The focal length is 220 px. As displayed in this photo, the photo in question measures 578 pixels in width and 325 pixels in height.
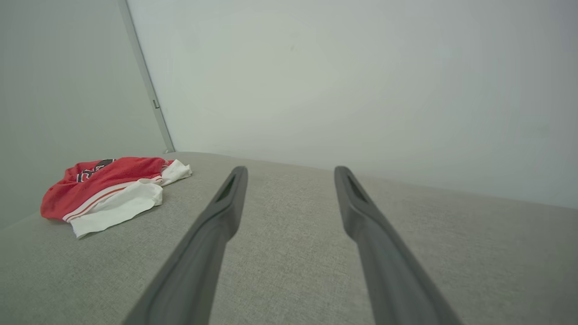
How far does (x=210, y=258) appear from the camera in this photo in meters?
0.069

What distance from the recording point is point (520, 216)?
0.964 feet

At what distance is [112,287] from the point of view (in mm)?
244

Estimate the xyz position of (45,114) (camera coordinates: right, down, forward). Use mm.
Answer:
(-742, -144, 640)

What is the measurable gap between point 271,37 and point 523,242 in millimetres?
654

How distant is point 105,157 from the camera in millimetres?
805

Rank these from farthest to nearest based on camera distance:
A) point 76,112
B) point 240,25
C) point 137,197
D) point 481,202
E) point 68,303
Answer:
point 76,112, point 240,25, point 137,197, point 481,202, point 68,303

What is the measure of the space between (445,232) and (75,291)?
454 mm

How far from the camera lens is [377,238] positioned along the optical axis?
71mm

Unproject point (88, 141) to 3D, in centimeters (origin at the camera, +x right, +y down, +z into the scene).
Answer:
(-70.2, -6.9, 75.3)

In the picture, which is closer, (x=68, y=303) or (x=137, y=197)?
(x=68, y=303)

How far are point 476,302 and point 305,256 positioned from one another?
0.167 metres

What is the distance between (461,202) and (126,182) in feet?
1.863

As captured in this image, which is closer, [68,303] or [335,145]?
[68,303]

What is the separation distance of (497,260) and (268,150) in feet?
2.070

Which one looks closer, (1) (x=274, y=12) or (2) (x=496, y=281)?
(2) (x=496, y=281)

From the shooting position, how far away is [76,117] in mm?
715

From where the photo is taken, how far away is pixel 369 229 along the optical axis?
7.5cm

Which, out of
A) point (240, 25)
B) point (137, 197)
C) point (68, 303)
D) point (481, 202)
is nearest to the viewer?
point (68, 303)

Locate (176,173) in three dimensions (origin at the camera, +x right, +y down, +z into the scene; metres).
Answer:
(-0.231, 0.026, 0.456)

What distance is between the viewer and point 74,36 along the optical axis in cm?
67.8

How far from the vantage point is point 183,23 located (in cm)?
72.7

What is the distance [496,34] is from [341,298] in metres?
0.540
